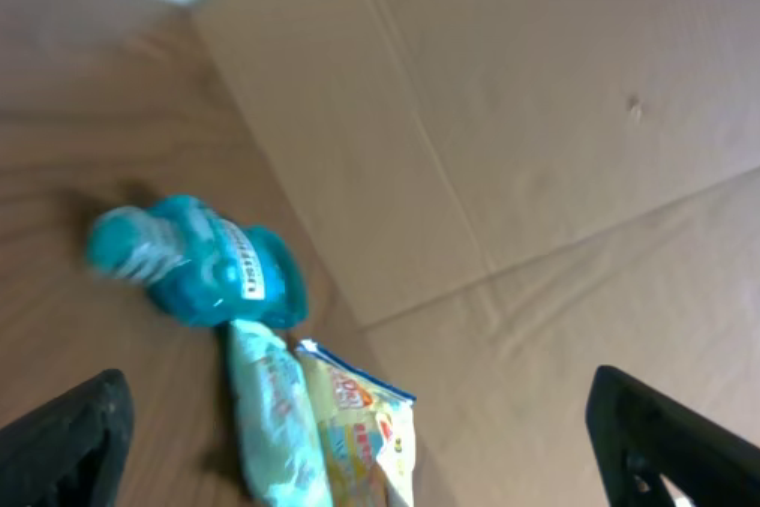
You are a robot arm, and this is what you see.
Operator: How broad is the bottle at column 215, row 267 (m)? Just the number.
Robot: 0.065
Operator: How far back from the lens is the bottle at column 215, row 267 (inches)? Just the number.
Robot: 10.7
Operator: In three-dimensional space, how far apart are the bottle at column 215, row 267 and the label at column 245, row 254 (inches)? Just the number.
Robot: 1.0
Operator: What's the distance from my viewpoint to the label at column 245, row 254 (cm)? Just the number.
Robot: 29.5
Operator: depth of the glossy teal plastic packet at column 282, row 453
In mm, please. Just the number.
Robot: 262
